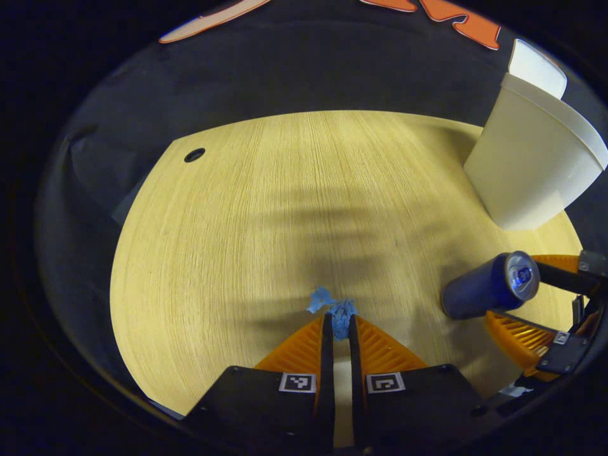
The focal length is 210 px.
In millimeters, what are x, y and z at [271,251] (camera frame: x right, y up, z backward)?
(-32, -25, -194)

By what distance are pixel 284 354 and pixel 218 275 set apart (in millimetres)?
127

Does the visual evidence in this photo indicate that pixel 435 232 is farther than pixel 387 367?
Yes

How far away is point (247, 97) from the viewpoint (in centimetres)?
25.2

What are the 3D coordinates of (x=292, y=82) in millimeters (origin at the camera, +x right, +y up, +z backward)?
(-30, 247, -232)

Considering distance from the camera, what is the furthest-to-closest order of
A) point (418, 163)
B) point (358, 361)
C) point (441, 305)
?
1. point (418, 163)
2. point (441, 305)
3. point (358, 361)

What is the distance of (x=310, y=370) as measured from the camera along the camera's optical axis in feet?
0.237

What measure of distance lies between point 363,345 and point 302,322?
77mm

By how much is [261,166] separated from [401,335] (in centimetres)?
26.8

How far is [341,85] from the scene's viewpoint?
24.6cm

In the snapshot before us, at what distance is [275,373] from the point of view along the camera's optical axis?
65 millimetres

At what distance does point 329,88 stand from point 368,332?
0.359m

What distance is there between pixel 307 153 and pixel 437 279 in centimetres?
23.3

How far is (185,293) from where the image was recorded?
0.591 feet

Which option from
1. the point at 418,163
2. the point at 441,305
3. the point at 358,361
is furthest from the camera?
the point at 418,163

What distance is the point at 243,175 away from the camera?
246mm

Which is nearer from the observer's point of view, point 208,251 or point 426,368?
point 426,368

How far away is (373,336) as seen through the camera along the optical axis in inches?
3.89

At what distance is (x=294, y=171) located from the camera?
241 millimetres

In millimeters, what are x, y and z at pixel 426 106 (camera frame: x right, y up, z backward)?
(223, 279, -275)

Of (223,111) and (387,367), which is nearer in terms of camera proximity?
(387,367)

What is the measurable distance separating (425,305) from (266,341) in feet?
0.502

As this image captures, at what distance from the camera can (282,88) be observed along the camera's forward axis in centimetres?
24.3
